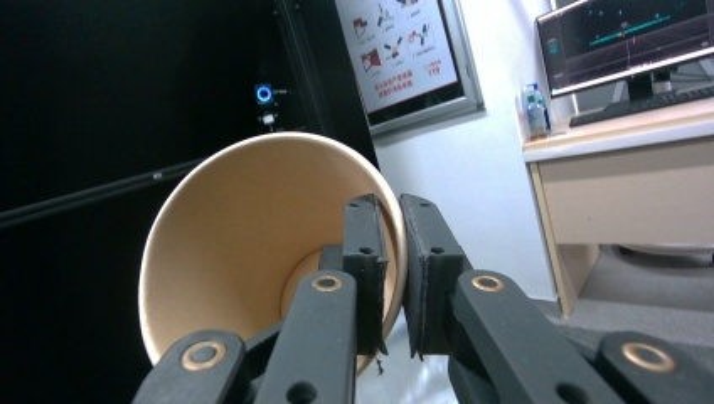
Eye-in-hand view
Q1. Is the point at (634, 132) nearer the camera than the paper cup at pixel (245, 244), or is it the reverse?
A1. The paper cup at pixel (245, 244)

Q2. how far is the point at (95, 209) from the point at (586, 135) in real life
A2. 64in

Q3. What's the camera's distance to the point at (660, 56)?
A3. 53in

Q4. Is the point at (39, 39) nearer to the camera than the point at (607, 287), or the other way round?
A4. The point at (39, 39)

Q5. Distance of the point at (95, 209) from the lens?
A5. 44in

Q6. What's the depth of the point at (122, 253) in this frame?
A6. 46in

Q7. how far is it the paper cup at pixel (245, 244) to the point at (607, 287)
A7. 74in

